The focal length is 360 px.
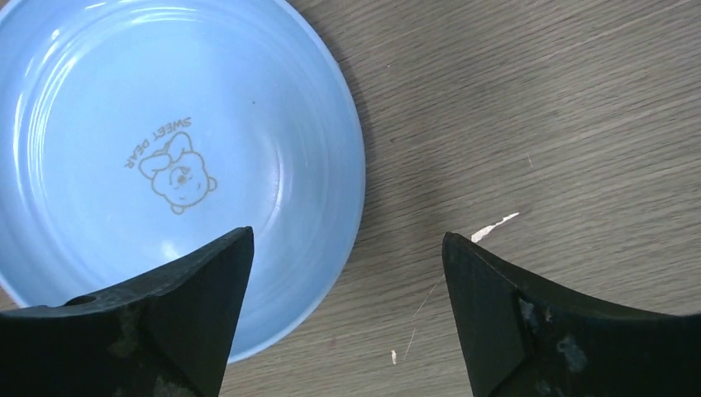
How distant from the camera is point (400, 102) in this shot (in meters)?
0.177

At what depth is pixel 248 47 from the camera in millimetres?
180

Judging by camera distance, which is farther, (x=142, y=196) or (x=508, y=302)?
(x=142, y=196)

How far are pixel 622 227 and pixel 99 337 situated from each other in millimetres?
202

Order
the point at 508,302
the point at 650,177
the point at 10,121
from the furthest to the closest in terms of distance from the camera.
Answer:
the point at 10,121, the point at 650,177, the point at 508,302

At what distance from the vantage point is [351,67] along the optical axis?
179 mm

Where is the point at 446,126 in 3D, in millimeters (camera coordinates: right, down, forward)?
(46, -36, 175)

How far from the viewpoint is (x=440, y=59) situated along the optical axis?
171mm

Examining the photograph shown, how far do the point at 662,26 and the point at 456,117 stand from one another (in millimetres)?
92

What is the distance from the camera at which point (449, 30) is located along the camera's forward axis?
0.168 m

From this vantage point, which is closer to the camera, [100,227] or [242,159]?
[242,159]

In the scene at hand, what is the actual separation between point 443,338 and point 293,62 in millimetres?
162

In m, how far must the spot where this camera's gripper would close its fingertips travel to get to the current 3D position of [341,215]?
0.024

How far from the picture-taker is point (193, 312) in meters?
0.097

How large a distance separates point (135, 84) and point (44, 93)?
0.158 feet

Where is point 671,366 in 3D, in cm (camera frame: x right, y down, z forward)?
(4.2, 2.2, 4.7)

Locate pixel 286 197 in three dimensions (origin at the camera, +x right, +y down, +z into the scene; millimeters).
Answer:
(-35, -1, 190)

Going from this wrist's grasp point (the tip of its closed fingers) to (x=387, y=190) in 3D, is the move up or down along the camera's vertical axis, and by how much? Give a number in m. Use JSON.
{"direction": "up", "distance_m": 0.021}

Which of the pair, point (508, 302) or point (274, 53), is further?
point (274, 53)

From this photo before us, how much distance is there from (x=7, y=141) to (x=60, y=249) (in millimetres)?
65

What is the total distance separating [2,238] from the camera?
19.3cm

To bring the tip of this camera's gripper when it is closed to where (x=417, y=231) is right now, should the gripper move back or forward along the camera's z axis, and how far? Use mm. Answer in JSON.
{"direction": "forward", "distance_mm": 36}

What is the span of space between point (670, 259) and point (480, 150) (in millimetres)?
101

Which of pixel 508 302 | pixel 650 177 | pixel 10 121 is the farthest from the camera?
pixel 10 121

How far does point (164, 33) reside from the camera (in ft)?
0.615

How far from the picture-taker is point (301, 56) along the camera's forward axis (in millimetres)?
166

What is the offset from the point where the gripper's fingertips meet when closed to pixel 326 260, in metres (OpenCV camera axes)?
(-0.009, 0.013, 0.024)
